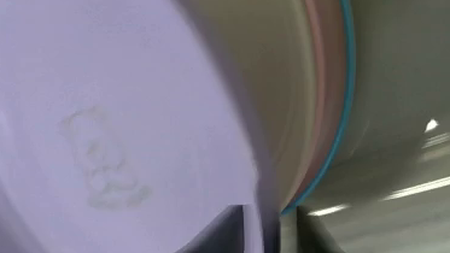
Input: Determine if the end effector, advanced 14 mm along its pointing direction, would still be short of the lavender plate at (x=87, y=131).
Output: yes
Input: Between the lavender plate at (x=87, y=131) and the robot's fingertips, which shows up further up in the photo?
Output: the lavender plate at (x=87, y=131)
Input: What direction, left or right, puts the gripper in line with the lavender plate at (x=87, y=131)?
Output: left
